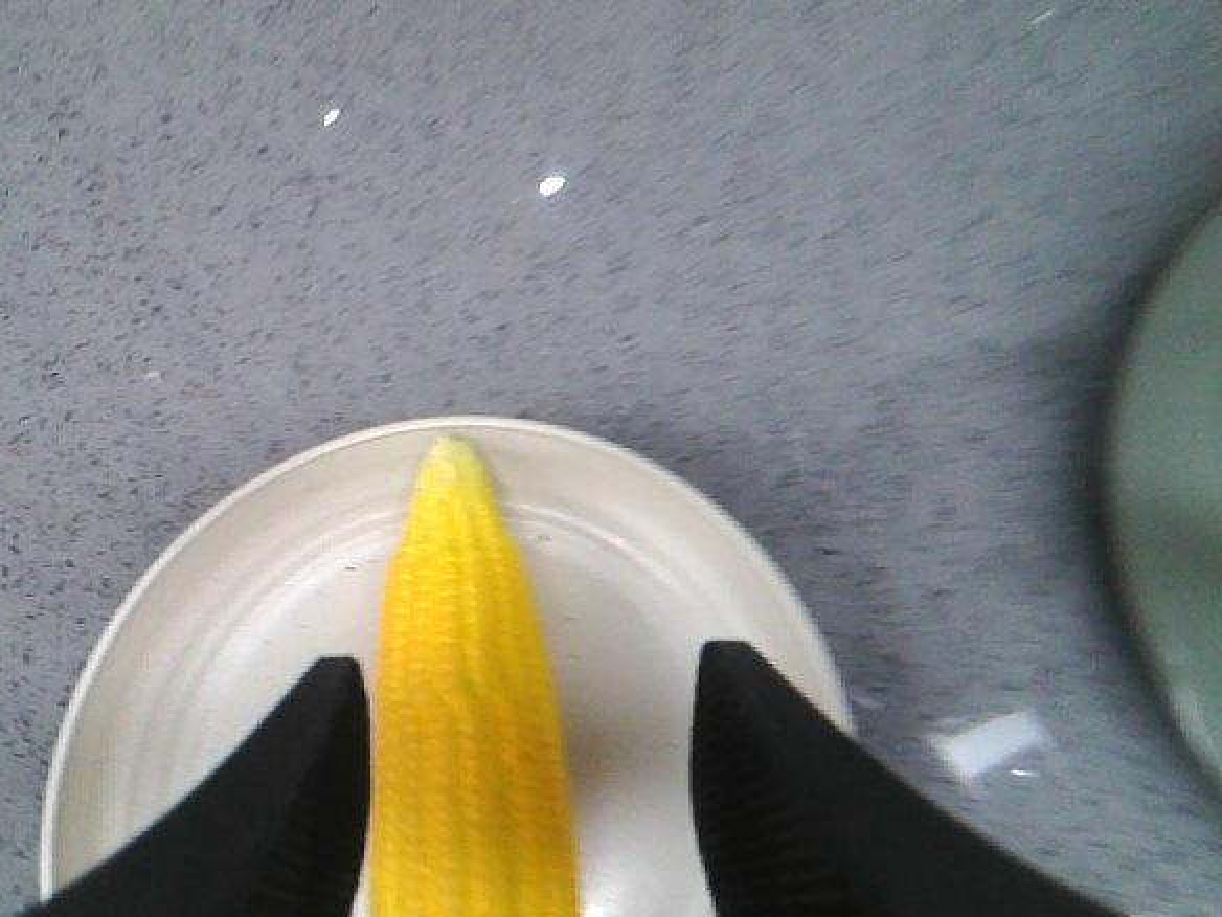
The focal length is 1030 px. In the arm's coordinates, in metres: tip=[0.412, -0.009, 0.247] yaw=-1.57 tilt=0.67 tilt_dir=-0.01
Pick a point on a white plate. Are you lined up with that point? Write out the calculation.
White plate: pixel (643, 570)
Where the gripper would land if it went straight down: (510, 743)
Error right in the image ≈ 0.037 m
Error up in the image ≈ 0.047 m
Image right, in the arm's axes = (cos(yaw), sin(yaw)) = (cos(-1.57), sin(-1.57)) = (0.001, -1.000)
Image up, in the arm's axes = (-sin(yaw), cos(yaw)) = (1.000, 0.001)
Move = error right × image right + error up × image up = 0.037 × (0.001, -1.000) + 0.047 × (1.000, 0.001) = (0.047, -0.037) m
Goal = tip + move = (0.412, -0.009) + (0.047, -0.037) = (0.459, -0.046) m
Length of the move = √(0.047² + (-0.037)²) = 0.060 m
Lined up (within 0.02 m)? 0.060 ≥ 0.02, so no
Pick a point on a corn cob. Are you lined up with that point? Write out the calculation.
Corn cob: pixel (476, 905)
Where the gripper would land if it went straight down: (510, 743)
Error right in the image ≈ -0.007 m
Error up in the image ≈ -0.033 m
Image right, in the arm's axes = (cos(yaw), sin(yaw)) = (cos(-1.57), sin(-1.57)) = (0.001, -1.000)
Image up, in the arm's axes = (-sin(yaw), cos(yaw)) = (1.000, 0.001)
Move = error right × image right + error up × image up = -0.007 × (0.001, -1.000) + (-0.033) × (1.000, 0.001) = (-0.033, 0.007) m
Goal = tip + move = (0.412, -0.009) + (-0.033, 0.007) = (0.379, -0.002) m
Length of the move = √((-0.033)² + 0.007²) = 0.034 m
Lined up (within 0.02 m)? 0.034 ≥ 0.02, so no
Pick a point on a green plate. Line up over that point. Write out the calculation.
Green plate: pixel (1168, 407)
Where the gripper would land if it went straight down: (510, 743)
Error right in the image ≈ 0.176 m
Error up in the image ≈ 0.090 m
Image right, in the arm's axes = (cos(yaw), sin(yaw)) = (cos(-1.57), sin(-1.57)) = (0.001, -1.000)
Image up, in the arm's axes = (-sin(yaw), cos(yaw)) = (1.000, 0.001)
Move = error right × image right + error up × image up = 0.176 × (0.001, -1.000) + 0.090 × (1.000, 0.001) = (0.090, -0.176) m
Goal = tip + move = (0.412, -0.009) + (0.090, -0.176) = (0.502, -0.185) m
Length of the move = √(0.090² + (-0.176)²) = 0.198 m
Lined up already (within 0.02 m)? 0.198 ≥ 0.02, so no
